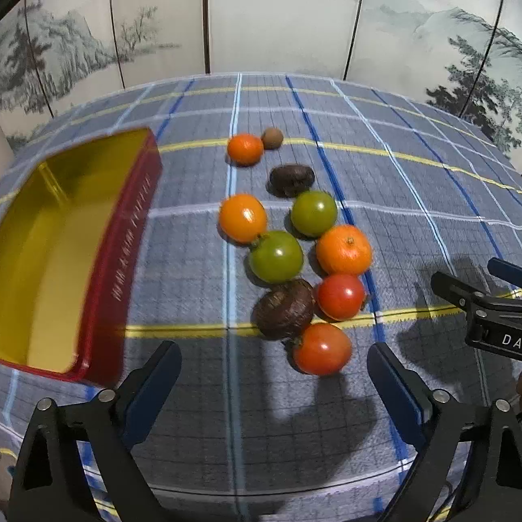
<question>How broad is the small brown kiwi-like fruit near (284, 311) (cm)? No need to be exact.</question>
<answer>4 centimetres</answer>
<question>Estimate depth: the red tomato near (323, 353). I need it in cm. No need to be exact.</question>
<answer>13 centimetres</answer>
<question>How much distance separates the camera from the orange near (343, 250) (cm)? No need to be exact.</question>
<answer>16 centimetres</answer>
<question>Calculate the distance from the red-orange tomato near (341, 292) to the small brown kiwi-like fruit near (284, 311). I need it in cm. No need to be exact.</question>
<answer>4 centimetres</answer>
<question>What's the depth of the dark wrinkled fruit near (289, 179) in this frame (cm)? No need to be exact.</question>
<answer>20 centimetres</answer>
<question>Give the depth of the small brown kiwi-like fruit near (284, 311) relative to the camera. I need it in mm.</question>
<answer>137 millimetres</answer>
